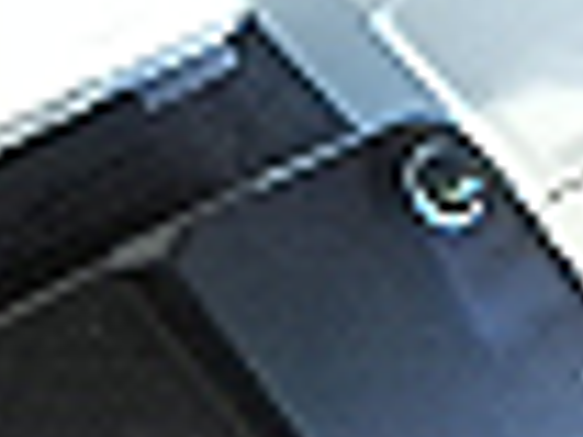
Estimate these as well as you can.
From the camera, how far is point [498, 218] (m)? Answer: 0.633
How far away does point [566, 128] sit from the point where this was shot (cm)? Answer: 74.8
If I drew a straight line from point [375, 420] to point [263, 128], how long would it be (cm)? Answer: 44.0
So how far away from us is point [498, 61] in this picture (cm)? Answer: 75.5
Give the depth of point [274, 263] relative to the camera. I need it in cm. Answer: 56.2
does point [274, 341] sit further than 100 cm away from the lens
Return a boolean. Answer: false
